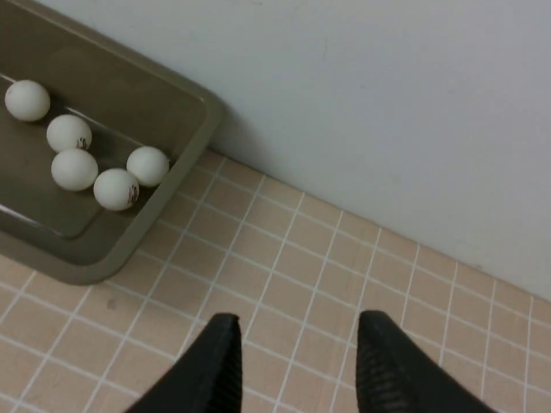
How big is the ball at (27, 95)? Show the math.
Actual span ≈ 3.9 cm
Endpoints: (27, 80), (27, 121)
Span in pixels = 121 - 80 = 41 px
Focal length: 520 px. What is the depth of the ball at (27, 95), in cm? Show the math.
Distance = focal length · actual span / span in pixels = 520 · 3.9 / 41 = 49.5 cm
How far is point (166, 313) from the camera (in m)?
0.477
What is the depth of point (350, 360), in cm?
50.6
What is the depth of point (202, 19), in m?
0.452
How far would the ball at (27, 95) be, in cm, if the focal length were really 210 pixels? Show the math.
Distance = focal length · actual span / span in pixels = 210 · 3.9 / 41 = 20.0 cm
